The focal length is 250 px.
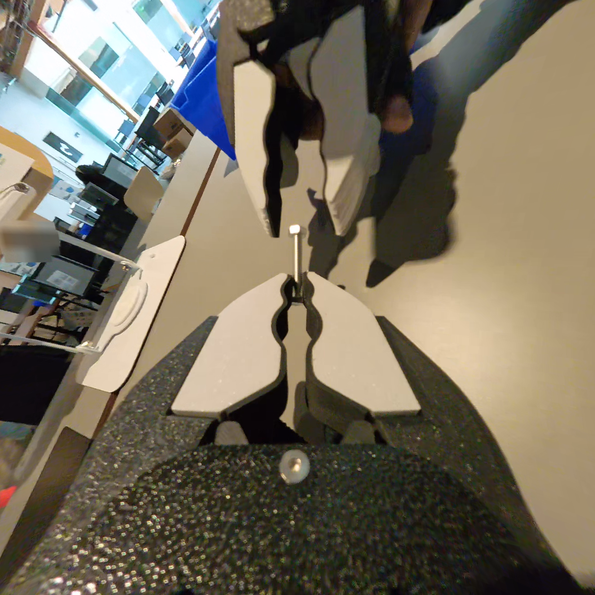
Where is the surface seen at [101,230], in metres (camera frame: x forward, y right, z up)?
(2.042, -1.601, 0.546)

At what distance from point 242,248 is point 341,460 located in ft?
0.813

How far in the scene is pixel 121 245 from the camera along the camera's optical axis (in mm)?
2120

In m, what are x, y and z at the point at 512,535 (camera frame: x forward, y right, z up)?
(0.044, 0.038, -0.042)

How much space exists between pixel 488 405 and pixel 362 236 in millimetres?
125

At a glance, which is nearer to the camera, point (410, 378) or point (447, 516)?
point (447, 516)

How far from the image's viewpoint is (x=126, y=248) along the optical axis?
6.784ft

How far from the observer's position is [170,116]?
2185mm

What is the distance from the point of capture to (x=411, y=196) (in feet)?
0.581

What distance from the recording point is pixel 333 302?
0.341 feet

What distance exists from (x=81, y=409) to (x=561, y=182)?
19.68 inches

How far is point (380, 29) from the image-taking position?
0.333 feet

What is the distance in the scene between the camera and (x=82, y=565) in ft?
0.125

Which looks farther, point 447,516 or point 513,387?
point 513,387

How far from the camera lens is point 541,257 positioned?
0.120 meters

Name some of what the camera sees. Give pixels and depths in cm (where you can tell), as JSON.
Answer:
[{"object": "silver bolt", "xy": [295, 254], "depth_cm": 14.2}, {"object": "grey table", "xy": [499, 289], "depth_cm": 12.4}, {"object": "blue bin", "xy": [199, 106], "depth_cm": 31.8}, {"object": "clear bracket", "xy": [129, 315]}]

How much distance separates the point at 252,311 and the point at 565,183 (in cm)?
16.9

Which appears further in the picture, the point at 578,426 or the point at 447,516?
the point at 578,426
